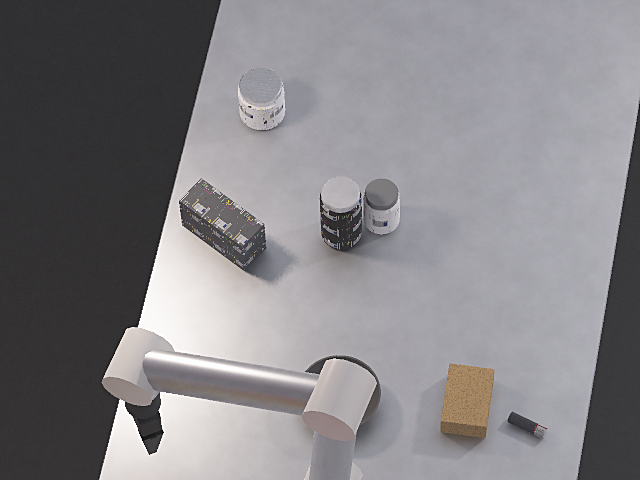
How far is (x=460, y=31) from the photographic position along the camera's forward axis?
5305 mm

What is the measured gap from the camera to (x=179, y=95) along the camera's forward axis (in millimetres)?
6350

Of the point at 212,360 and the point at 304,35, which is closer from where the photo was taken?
the point at 212,360

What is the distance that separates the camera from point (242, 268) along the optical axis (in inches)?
199.13

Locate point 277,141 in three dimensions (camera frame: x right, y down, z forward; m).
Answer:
(-0.080, -0.186, 5.195)

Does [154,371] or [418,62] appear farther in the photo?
[418,62]

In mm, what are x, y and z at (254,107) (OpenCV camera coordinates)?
(-122, -247, 5137)

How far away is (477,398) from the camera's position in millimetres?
4878

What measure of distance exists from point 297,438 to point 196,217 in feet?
1.491

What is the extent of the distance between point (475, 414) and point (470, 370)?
8.7cm

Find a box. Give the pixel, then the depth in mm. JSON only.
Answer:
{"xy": [467, 400], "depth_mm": 4876}

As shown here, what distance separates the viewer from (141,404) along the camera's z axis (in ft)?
14.860

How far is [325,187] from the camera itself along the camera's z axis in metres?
4.970

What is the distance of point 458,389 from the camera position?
4.887 m

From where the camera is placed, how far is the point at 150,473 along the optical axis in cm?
487.2

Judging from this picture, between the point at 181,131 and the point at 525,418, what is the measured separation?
1669 millimetres

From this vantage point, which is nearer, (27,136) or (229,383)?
(229,383)

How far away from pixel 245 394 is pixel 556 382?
2.551ft
